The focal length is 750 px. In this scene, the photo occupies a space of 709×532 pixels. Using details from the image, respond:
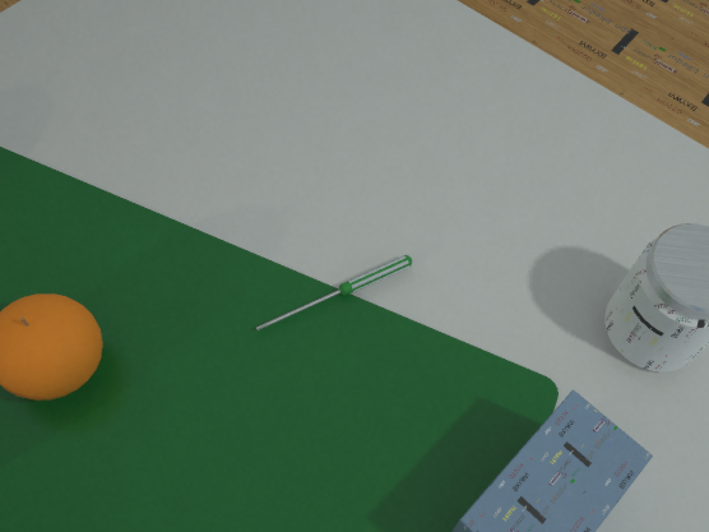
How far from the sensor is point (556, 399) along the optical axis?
0.610 meters

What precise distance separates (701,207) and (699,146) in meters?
0.079

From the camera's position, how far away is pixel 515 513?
48.2 cm

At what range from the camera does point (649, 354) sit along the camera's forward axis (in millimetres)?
599

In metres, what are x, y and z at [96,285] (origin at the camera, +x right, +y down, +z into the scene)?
(-0.219, 0.017, 0.660)

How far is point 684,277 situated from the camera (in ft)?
1.785

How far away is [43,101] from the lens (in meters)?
0.764

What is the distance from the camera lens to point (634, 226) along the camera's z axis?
701 mm

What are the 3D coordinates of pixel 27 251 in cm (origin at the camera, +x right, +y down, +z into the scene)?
(-28.3, -1.2, 67.6)

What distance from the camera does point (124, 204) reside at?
0.702 meters

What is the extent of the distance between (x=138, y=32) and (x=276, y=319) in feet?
1.239

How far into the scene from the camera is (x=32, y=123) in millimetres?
750

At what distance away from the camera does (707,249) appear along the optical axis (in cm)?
55.7

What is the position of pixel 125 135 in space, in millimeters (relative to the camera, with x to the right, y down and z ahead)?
(-219, -125, 745)
